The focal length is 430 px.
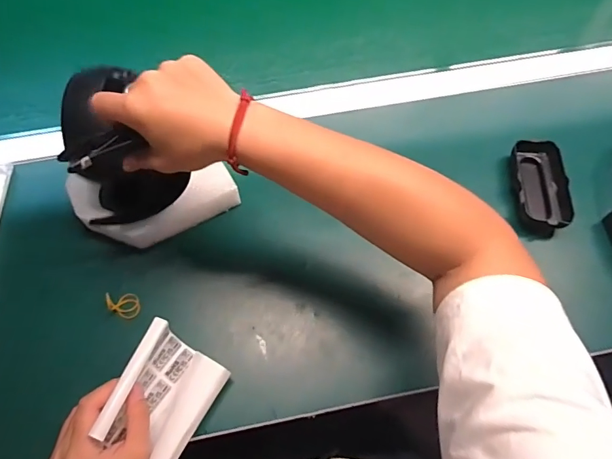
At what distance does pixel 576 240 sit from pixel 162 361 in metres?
0.467

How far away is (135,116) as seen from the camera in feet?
1.001

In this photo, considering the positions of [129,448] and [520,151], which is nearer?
[129,448]

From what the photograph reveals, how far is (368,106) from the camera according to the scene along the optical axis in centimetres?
57.2

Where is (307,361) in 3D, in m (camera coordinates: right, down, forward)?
(0.000, 0.129, 0.421)

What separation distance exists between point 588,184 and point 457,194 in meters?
0.301

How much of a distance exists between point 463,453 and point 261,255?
0.931 feet

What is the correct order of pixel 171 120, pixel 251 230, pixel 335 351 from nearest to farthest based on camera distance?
pixel 171 120 < pixel 335 351 < pixel 251 230

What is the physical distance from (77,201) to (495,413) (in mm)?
418

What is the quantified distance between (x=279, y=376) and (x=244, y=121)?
9.52 inches

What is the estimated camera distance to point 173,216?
1.466 ft

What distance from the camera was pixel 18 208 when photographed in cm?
47.9

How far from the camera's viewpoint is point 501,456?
0.217 meters

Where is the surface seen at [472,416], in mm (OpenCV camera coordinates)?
(90, 102, 240)

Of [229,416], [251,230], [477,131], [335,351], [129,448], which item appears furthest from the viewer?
[477,131]

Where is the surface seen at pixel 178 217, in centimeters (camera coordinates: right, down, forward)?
(-13.8, -1.3, 45.1)

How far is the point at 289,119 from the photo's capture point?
0.324 metres

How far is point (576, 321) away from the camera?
1.621 ft

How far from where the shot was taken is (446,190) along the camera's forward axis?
319 millimetres

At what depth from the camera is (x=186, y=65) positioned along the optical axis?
1.063 feet

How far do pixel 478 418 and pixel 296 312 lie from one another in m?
0.230

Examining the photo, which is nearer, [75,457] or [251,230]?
[75,457]

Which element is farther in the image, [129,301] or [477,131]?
[477,131]
